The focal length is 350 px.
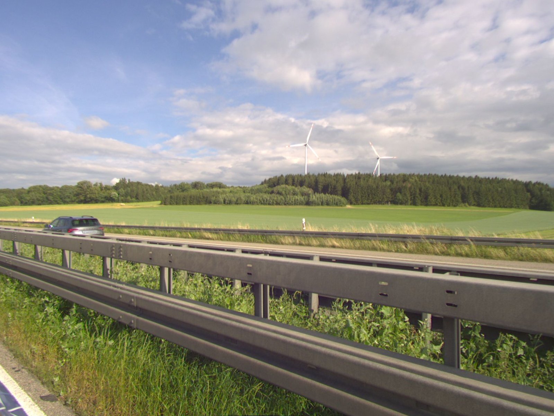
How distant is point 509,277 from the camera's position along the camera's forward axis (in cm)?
901

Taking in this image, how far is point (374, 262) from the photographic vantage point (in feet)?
38.1

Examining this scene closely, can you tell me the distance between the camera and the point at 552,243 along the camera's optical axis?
1235 centimetres

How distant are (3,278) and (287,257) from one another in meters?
9.09

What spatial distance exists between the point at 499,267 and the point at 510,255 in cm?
300

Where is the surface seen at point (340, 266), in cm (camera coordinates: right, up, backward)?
(197, -178, -1092)

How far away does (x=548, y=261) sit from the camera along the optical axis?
12.1m

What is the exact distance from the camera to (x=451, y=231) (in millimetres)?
14463

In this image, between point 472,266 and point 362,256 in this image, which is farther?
point 362,256

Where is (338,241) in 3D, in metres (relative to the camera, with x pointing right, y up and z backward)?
(3.01, -1.61, -17.15)

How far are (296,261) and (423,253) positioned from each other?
5.80m

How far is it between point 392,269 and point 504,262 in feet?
14.6

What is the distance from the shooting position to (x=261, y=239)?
2053 centimetres

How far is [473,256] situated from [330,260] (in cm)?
560

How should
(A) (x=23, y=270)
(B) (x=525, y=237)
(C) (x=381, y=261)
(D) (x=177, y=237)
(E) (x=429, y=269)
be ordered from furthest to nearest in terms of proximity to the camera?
(D) (x=177, y=237) → (B) (x=525, y=237) → (C) (x=381, y=261) → (E) (x=429, y=269) → (A) (x=23, y=270)

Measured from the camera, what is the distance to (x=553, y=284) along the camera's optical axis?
823 centimetres

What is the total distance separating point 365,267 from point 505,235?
21.1 feet

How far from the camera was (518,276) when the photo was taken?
30.2ft

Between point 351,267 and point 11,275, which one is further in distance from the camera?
point 351,267

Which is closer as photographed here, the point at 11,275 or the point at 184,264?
the point at 11,275

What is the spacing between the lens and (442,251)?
14.2 meters

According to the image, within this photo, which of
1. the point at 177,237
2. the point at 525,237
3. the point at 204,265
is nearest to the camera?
the point at 204,265

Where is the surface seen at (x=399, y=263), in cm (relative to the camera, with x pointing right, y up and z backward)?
(400, -176, -1153)
